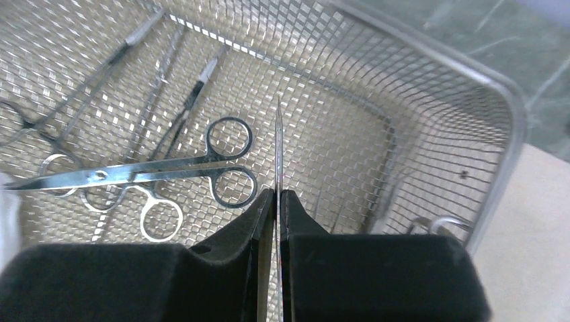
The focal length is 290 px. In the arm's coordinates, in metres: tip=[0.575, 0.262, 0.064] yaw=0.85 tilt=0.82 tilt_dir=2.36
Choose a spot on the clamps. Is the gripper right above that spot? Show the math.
Clamps: pixel (149, 166)
Spot straight below the gripper: (277, 185)
Gap right in the image ~ -0.077 m
Gap up in the image ~ 0.013 m
Image right, in the arm's axes = (cos(yaw), sin(yaw)) = (cos(0.85), sin(0.85)) = (0.660, 0.751)
Image up, in the arm's axes = (-sin(yaw), cos(yaw)) = (-0.751, 0.660)
Move = gap right * image right + gap up * image up = -0.077 * (0.660, 0.751) + 0.013 * (-0.751, 0.660) = (-0.061, -0.049) m
Target = tip + move = (0.575, 0.262) + (-0.061, -0.049) = (0.514, 0.213) m
Length of the move = sqrt((-0.061)**2 + (-0.049)**2) = 0.078 m
Lined up (within 0.02 m)? 0.078 >= 0.02, so no
